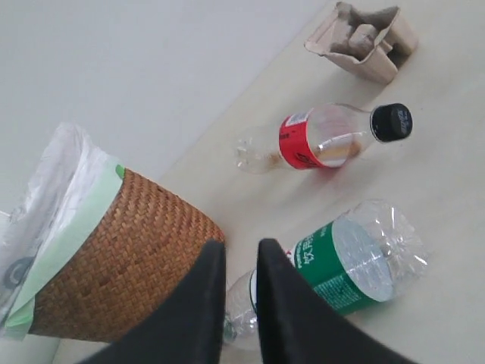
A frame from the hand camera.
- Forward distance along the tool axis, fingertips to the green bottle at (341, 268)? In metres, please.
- 0.112 metres
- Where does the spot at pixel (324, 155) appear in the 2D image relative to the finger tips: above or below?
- above
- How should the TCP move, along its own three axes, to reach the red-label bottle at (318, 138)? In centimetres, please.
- 7.8 centimetres to the right, 2.8 centimetres down, 24.5 centimetres forward
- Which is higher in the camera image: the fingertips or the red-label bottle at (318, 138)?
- the red-label bottle at (318, 138)
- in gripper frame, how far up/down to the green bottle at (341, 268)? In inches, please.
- 3.2 inches down
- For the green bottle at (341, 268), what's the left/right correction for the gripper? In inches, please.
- 2.7 inches to the right
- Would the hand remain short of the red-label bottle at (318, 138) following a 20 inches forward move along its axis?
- no
